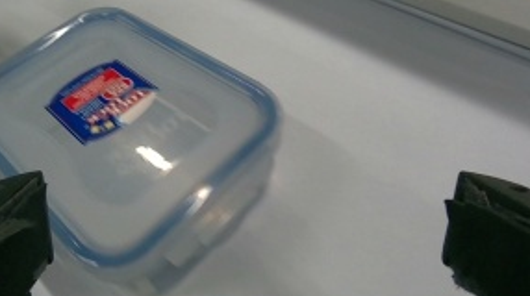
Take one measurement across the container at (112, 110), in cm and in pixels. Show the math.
Actual size ≈ 12.3 cm
Edges: (38, 41), (226, 233)
Size in the image = √((226 − 38)² + (233 − 41)²) = 269 px
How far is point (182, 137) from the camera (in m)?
0.14
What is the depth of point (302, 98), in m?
0.22
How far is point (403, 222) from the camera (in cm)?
16.9
